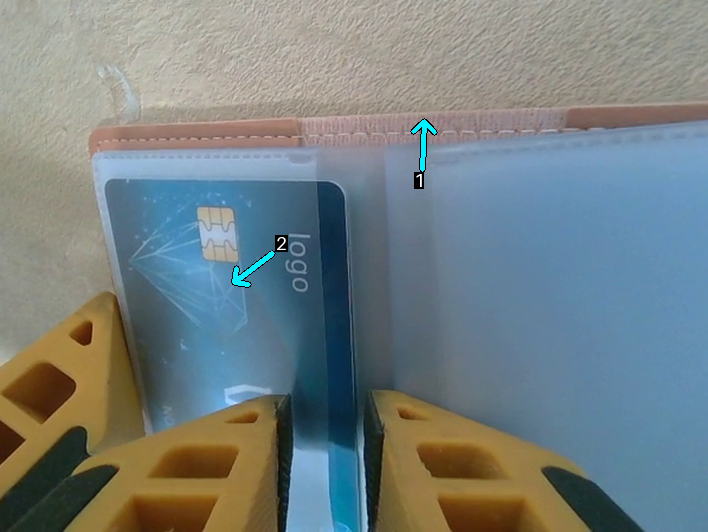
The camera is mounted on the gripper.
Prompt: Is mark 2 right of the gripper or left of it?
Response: Left!

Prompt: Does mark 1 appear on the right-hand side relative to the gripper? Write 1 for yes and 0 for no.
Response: 1

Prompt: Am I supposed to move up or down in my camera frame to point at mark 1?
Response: Camera frame says up.

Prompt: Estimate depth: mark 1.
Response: 0.080 meters from the camera.

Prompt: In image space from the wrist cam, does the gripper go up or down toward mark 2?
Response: Go up.

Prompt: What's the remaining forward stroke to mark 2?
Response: That'd be 0.011 meters.

